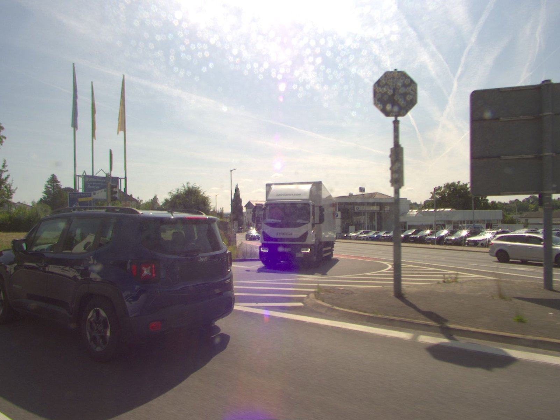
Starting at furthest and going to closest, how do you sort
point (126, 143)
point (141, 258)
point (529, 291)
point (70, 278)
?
1. point (126, 143)
2. point (529, 291)
3. point (70, 278)
4. point (141, 258)

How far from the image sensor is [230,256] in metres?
3.93

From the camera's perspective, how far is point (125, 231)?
366 centimetres

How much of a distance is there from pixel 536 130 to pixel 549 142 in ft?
1.70

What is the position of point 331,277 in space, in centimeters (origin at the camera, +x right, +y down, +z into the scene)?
(171, 214, 1136)

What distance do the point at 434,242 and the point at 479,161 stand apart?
28.4 metres

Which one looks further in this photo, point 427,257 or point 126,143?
point 126,143

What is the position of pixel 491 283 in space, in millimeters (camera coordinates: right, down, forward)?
(6361, 2123, 10511)

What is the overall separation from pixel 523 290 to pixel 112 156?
16.1 m

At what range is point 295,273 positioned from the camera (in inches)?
476

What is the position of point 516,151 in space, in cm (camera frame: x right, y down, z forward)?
(629, -150, 943)

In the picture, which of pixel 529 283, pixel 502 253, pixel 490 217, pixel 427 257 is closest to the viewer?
pixel 529 283

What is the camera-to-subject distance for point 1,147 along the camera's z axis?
39454 mm

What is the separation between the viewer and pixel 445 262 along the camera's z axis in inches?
736

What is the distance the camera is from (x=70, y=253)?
4.02 meters

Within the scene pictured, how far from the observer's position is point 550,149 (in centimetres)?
902

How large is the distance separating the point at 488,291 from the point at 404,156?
415cm

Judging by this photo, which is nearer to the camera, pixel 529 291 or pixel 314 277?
pixel 529 291

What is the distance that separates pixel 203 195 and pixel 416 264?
91.0ft

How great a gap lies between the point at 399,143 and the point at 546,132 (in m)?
4.82

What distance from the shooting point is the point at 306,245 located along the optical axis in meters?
13.2

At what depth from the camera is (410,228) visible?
7779cm

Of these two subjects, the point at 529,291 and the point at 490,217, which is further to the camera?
the point at 490,217
